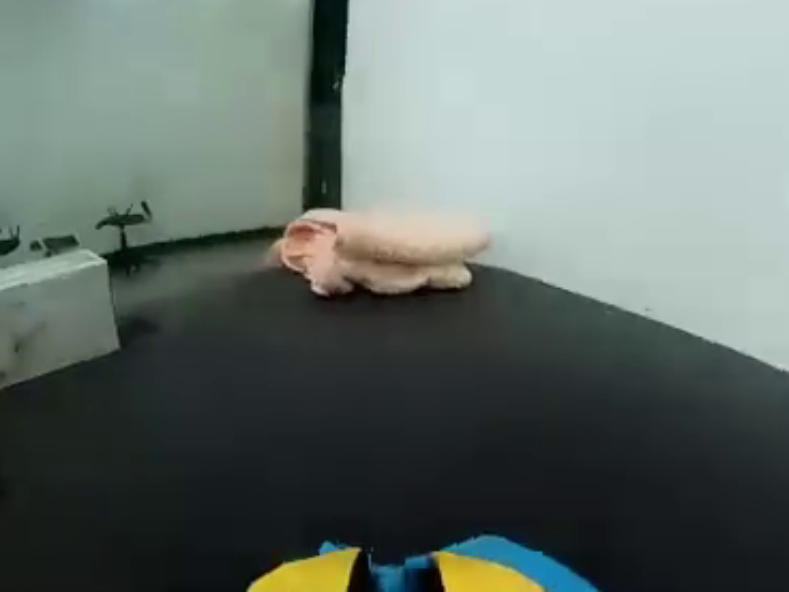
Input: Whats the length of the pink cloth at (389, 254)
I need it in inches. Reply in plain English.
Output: It's about 8.7 inches long.
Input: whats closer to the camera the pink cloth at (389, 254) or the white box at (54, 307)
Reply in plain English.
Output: The white box.
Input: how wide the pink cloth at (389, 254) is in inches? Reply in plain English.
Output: About 2.9 inches.
